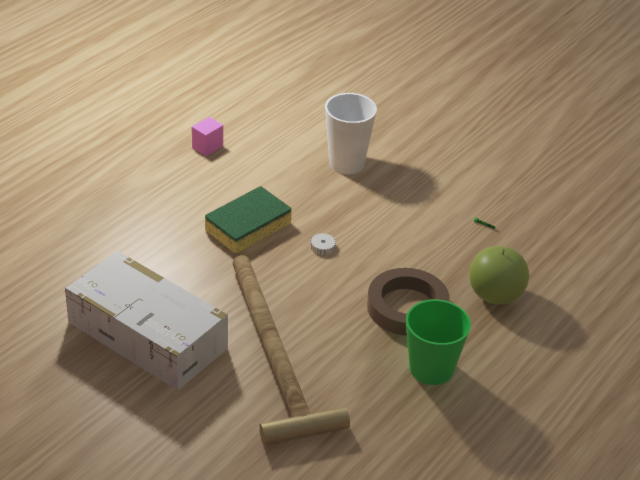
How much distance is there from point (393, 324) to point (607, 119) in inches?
25.44

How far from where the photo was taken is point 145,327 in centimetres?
175.1

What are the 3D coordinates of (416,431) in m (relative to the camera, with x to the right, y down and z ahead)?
(0.121, 0.241, 1.722)

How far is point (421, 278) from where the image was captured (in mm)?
1907

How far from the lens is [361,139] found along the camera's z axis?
6.798ft

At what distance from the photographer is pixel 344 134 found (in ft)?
6.758

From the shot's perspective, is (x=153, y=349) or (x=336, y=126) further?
(x=336, y=126)

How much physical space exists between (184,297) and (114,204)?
30.0cm

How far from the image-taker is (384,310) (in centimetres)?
185.3

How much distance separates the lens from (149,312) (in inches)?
69.78

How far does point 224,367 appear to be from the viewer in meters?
1.791

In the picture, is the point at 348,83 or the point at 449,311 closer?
the point at 449,311

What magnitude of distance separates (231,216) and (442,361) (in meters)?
0.414

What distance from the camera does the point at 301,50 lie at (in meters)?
2.382

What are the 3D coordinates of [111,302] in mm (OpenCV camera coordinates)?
(-272, 81, 1783)

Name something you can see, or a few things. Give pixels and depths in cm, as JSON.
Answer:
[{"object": "hammer", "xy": [283, 371], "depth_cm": 175.6}]

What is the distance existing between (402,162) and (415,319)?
0.430 m

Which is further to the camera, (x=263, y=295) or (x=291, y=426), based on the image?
(x=263, y=295)
